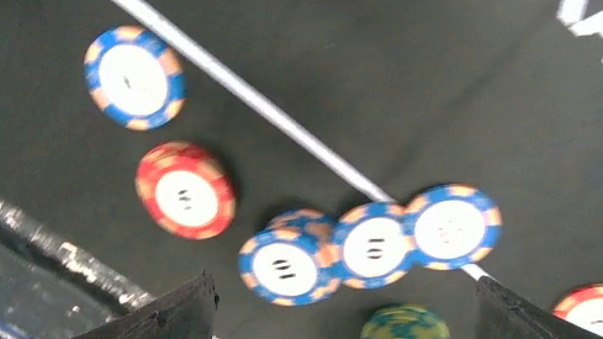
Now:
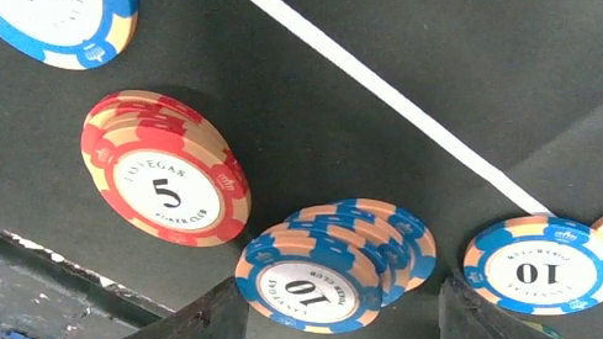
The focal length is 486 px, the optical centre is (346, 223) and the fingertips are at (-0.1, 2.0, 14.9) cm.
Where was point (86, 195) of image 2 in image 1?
[131, 211]
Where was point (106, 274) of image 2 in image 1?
[129, 279]
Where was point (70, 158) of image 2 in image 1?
[128, 183]
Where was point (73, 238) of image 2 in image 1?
[114, 247]
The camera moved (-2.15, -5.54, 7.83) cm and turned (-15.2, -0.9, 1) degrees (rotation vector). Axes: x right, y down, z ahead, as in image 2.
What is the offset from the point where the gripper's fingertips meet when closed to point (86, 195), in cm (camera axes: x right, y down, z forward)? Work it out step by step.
In image 1: (131, 211)
Lens distortion: small
Corrected for the turn = (131, 211) rotated by (15.2, 0.9, -1) degrees = (130, 82)
Disparity in y = 82 - 195 = -113 px
Pixels from centre = 82 - 223 = -141 px
Depth = (focal length · move down - pixels from centre · move ahead) / disparity = (486 · (-5.54) - (-141) · 7.83) / (-113) = (-2692.44 - (-1104.03)) / (-113) = -1588.41 / (-113) = 14.1 cm
Right of the camera = (x - centre x) · depth / focal length = (86 - 346) · 14.1 / 486 = -7.5 cm
Down from the camera = (y - centre y) · depth / focal length = (195 - 223) · 14.1 / 486 = -0.8 cm
Offset = (right, down, depth) - fingertips = (-7.5, -0.8, 14.1) - (-0.1, 2.0, 14.9) = (-7.4, -2.8, -0.8) cm
Between the fingers? no
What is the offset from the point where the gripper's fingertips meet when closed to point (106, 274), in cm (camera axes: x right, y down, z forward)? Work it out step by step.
In image 1: (129, 279)
Lens distortion: small
Corrected for the turn = (129, 279) rotated by (15.2, 0.9, -1) degrees = (137, 153)
Disparity in y = 153 - 274 = -121 px
Pixels from centre = 153 - 223 = -70 px
Depth = (focal length · move down - pixels from centre · move ahead) / disparity = (486 · (-5.54) - (-70) · 7.83) / (-121) = (-2692.44 - (-548.1)) / (-121) = -2144.34 / (-121) = 17.7 cm
Right of the camera = (x - centre x) · depth / focal length = (106 - 346) · 17.7 / 486 = -8.7 cm
Down from the camera = (y - centre y) · depth / focal length = (274 - 223) · 17.7 / 486 = 1.9 cm
Offset = (right, down, depth) - fingertips = (-8.7, 1.9, 17.7) - (-0.1, 2.0, 14.9) = (-8.6, -0.1, 2.8) cm
Between the fingers? no
